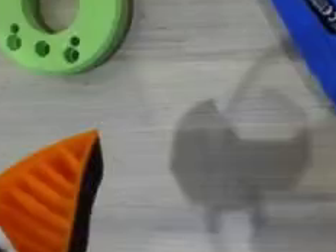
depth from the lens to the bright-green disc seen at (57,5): 0.354 metres.
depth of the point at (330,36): 0.249 metres.
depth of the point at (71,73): 0.357 metres.
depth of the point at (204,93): 0.337 metres.
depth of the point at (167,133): 0.345 metres.
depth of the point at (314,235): 0.327 metres.
